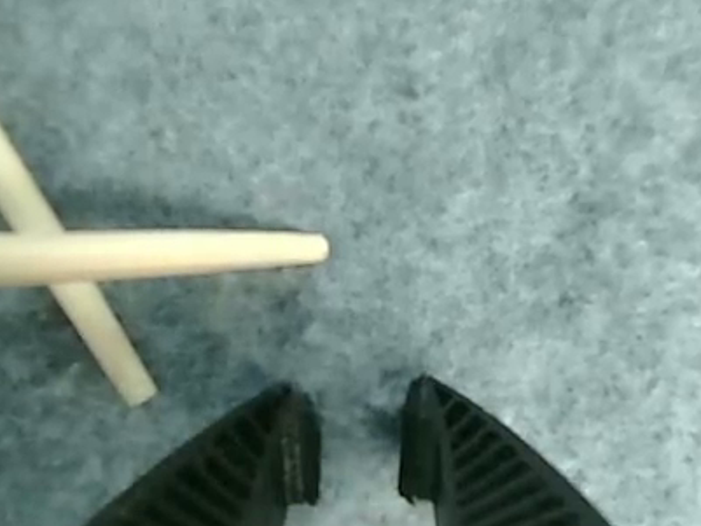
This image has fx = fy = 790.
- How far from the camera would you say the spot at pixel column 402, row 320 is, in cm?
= 11.7
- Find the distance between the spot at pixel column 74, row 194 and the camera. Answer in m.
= 0.111
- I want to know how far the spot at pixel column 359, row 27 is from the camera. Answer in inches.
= 4.4
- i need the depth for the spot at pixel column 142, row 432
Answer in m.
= 0.116
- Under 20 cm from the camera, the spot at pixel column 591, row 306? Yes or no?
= yes
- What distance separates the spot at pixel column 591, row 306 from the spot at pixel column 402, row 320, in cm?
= 2.8
